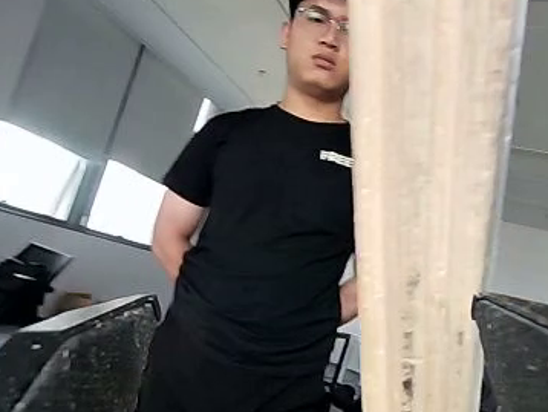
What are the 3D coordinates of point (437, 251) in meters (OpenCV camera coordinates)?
(0.041, 0.012, 0.114)

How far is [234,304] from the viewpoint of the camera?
88.6 centimetres

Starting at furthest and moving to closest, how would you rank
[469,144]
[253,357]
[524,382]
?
[253,357], [469,144], [524,382]

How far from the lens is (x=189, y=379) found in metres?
0.876

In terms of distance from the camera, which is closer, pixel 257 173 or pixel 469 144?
pixel 469 144

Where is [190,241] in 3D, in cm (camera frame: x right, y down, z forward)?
(-17.7, 7.7, 100.4)

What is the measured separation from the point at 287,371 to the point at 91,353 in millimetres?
848

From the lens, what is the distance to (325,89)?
932mm

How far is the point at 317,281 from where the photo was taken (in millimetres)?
900

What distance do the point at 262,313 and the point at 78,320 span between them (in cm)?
82.4

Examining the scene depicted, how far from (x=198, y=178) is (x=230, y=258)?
18.7 centimetres

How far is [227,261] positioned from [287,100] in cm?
34.3

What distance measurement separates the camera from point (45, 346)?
0.066 m

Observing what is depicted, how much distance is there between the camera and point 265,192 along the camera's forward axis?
0.919 metres

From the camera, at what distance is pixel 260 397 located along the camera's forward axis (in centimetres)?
85.1

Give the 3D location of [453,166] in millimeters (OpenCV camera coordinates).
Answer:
(45, -10, 116)

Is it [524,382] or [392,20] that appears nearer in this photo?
[524,382]

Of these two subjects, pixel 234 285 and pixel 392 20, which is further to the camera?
pixel 234 285

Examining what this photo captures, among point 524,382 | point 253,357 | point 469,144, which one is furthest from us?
point 253,357

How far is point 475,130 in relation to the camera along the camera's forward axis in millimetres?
113

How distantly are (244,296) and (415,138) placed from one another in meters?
0.797

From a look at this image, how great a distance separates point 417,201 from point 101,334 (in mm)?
79

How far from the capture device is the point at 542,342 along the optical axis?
66mm
